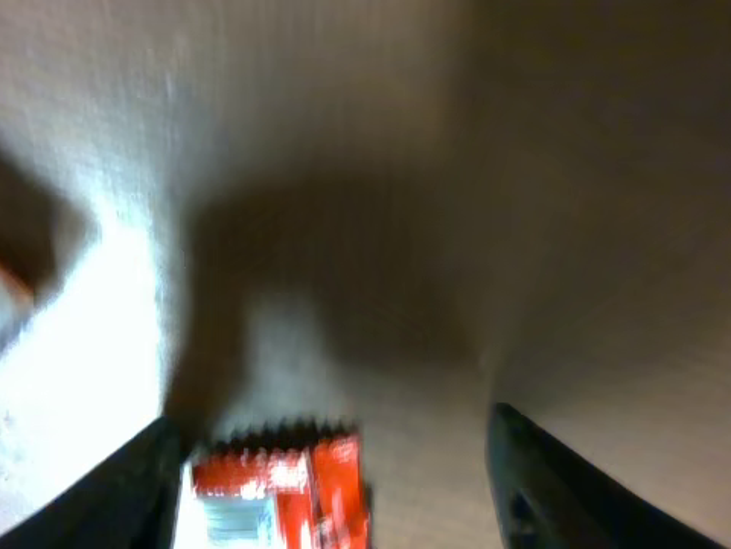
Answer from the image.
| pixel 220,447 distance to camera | 0.097 m. |
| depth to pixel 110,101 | 0.073 m. |
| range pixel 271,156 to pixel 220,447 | 0.058 m. |
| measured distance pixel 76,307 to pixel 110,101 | 0.036 m. |
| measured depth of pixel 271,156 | 0.079 m. |
